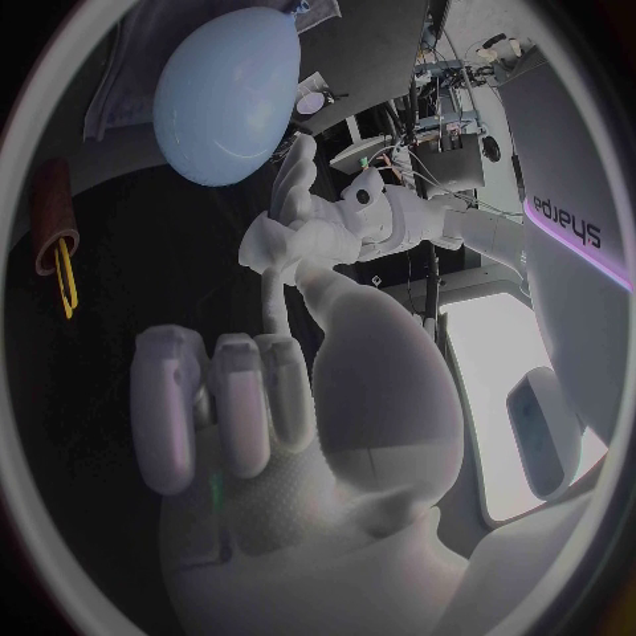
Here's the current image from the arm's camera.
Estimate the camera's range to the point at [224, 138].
around 0.135 metres
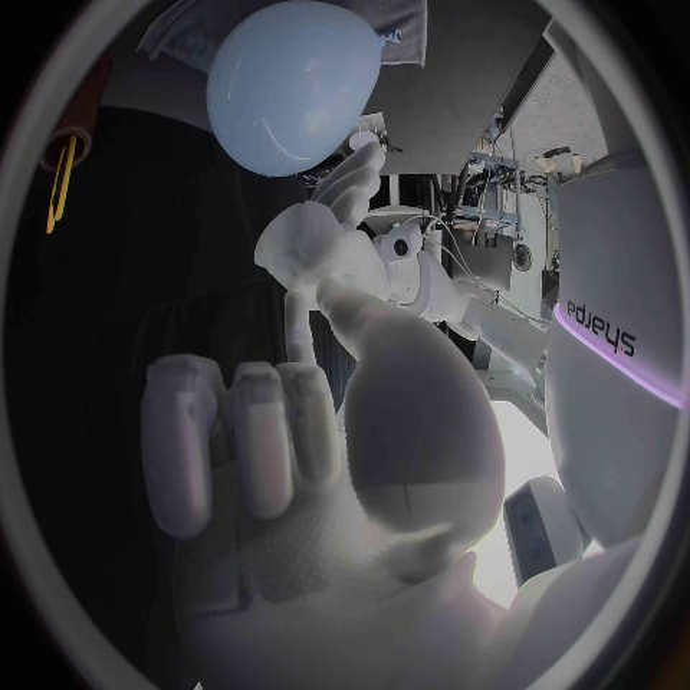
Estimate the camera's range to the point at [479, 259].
around 1.221 metres
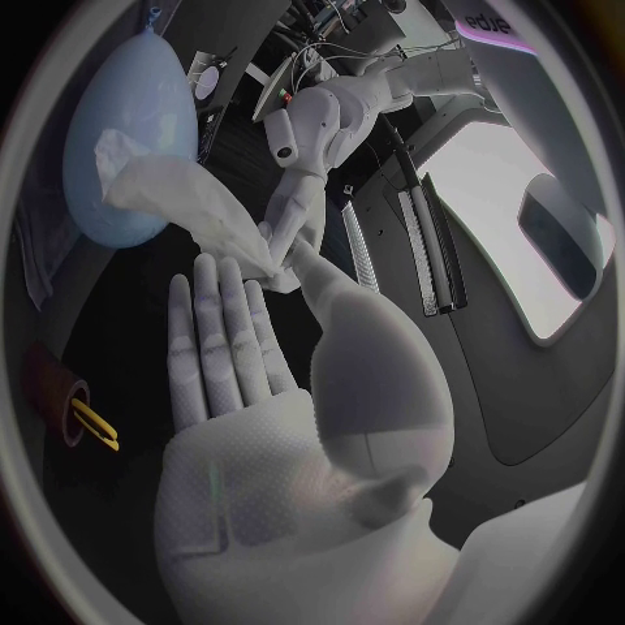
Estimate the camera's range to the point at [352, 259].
around 2.382 metres
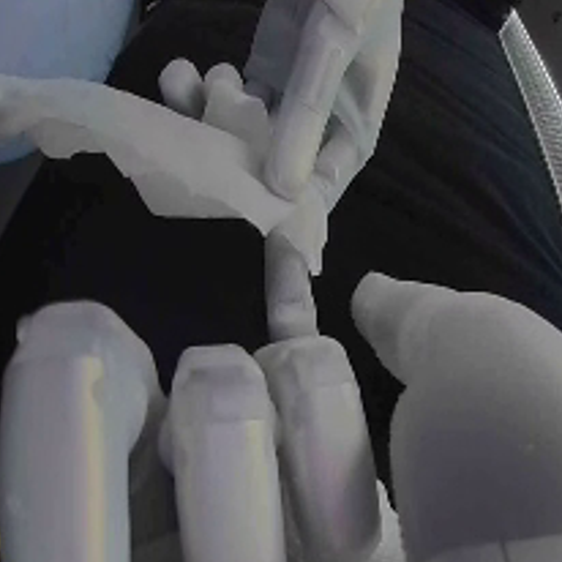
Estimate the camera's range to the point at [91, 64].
around 0.182 metres
